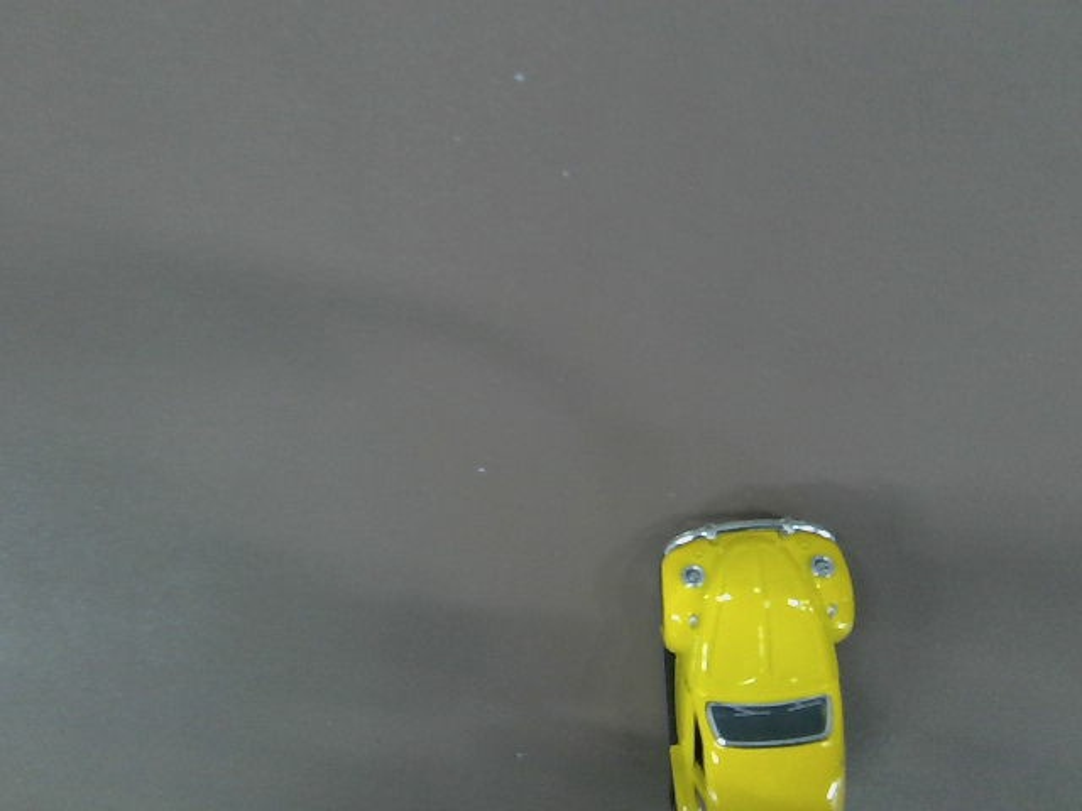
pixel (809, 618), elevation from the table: 3.0 cm.
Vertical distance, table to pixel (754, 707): 4.0 cm.
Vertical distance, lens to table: 19.4 cm.
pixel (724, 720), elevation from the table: 4.0 cm.
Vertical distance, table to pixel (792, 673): 3.7 cm.
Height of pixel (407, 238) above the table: 0.0 cm.
